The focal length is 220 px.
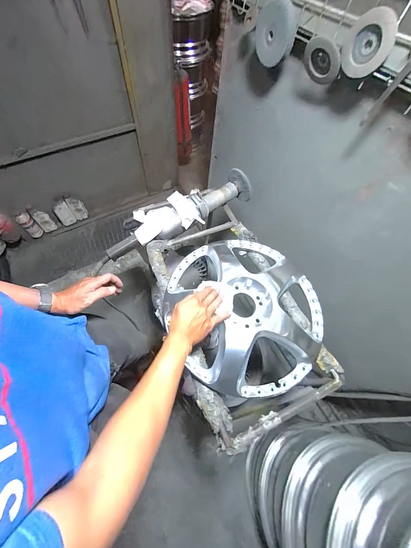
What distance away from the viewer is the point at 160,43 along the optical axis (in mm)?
949

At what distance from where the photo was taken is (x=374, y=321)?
0.735 meters

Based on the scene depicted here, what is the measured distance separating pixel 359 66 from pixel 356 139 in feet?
0.498

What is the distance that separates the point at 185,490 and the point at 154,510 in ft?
0.456

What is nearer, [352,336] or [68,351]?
[68,351]

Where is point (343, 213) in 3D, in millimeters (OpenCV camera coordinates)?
(424, -192, 684)

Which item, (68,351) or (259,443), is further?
(259,443)

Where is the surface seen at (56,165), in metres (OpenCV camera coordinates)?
(-0.934, -0.684, 1.248)

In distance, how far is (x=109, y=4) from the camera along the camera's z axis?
2.529 ft

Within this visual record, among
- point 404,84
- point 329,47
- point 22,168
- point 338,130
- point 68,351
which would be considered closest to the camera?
point 68,351

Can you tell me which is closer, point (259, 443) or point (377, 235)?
point (377, 235)

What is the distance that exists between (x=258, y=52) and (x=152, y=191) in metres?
1.258

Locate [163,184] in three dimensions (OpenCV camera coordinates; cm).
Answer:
(-34.7, -74.1, 168.4)

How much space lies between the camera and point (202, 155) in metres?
1.892

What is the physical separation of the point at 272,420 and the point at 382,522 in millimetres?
260

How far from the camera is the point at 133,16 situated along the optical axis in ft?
2.698

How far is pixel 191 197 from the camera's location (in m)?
0.693

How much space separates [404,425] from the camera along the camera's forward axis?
2.626 feet

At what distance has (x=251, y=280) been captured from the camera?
0.622 m

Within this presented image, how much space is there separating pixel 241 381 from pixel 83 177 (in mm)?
1507

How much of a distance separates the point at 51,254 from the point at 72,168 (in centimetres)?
57.9

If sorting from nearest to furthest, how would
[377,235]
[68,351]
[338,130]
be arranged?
[68,351] → [338,130] → [377,235]

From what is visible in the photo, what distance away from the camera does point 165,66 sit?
1.073 m
